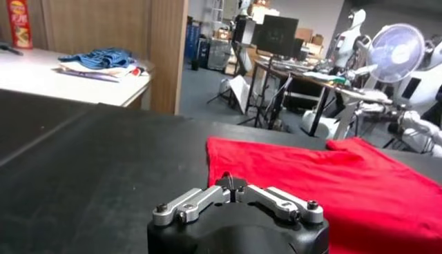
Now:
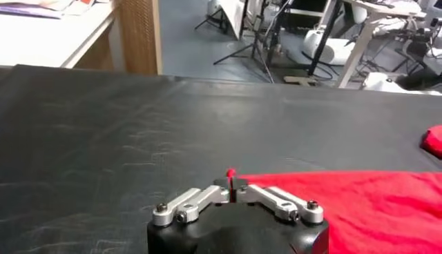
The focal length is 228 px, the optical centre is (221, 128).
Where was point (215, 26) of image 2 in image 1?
[224, 102]
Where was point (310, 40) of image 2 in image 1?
[307, 118]
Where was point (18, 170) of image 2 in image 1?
[104, 145]
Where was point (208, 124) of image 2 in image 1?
[204, 141]
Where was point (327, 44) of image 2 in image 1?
[321, 122]
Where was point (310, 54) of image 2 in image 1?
[307, 129]
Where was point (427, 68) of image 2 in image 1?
[409, 147]
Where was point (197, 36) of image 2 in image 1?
[209, 108]
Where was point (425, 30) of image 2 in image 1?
[393, 112]
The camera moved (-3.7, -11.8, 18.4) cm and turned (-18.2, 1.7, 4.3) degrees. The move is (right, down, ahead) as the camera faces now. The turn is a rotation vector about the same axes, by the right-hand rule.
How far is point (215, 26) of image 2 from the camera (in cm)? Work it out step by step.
In image 1: (224, 102)
Lens distortion: small
Corrected for the turn = (224, 102) rotated by (18.2, -1.7, -4.3) degrees = (212, 23)
Disparity in x = 212 - 215 = -3 px, too small to triangulate
Depth ≈ 319.1 cm
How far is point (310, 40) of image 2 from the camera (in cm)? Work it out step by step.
In image 1: (307, 118)
Lens distortion: small
Corrected for the turn = (307, 118) rotated by (18.2, -1.7, -4.3) degrees = (301, 36)
Disparity in x = 301 - 310 = -9 px, too small to triangulate
Depth ≈ 264.5 cm
